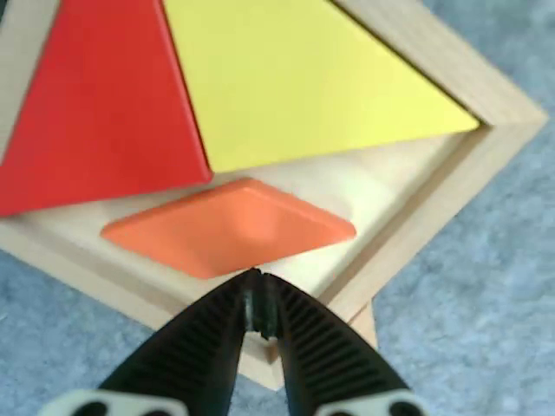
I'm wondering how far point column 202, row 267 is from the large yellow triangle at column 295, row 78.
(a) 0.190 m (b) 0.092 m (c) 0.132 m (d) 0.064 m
d
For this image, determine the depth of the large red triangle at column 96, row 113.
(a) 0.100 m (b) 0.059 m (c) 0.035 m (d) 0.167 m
a
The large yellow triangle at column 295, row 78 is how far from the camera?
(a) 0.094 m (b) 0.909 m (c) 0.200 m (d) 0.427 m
a
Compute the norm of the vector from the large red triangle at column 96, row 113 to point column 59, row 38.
0.018 m.
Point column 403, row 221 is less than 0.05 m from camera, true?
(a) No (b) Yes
a
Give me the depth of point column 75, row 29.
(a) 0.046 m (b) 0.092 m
b
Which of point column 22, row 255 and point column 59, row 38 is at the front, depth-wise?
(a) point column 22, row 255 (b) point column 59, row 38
b
